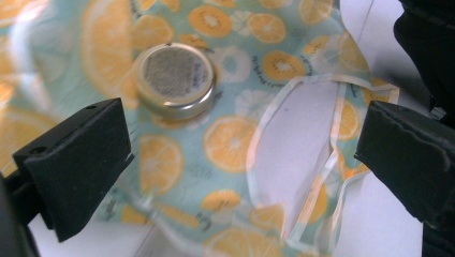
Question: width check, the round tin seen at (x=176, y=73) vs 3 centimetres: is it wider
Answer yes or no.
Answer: Yes

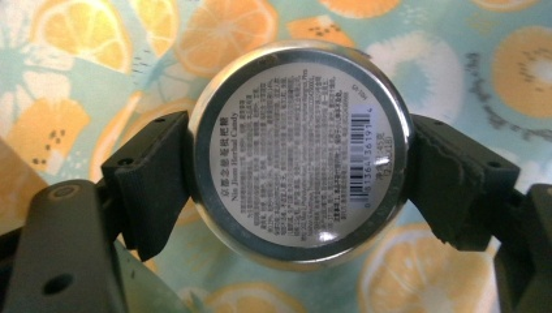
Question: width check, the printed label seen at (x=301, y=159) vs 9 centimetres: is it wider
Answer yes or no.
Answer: No

